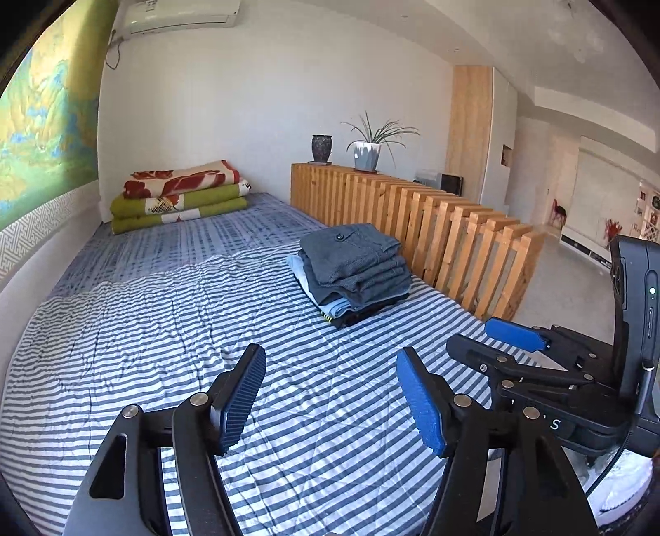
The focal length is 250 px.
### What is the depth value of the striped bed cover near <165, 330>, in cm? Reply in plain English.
The camera sees the striped bed cover near <165, 330> at a depth of 56.9 cm.

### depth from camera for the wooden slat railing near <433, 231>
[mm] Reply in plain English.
The wooden slat railing near <433, 231> appears at a camera distance of 838 mm.

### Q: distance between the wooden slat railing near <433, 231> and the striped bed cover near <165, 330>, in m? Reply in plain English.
Measured in 3D, the distance from the wooden slat railing near <433, 231> to the striped bed cover near <165, 330> is 0.902 m.

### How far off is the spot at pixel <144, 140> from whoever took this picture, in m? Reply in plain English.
The depth of the spot at pixel <144, 140> is 1.277 m.

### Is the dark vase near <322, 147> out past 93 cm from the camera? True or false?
true

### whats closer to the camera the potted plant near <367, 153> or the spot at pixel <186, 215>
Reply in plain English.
From the camera's viewpoint, the closer of the potted plant near <367, 153> and the spot at pixel <186, 215> is the potted plant near <367, 153>.

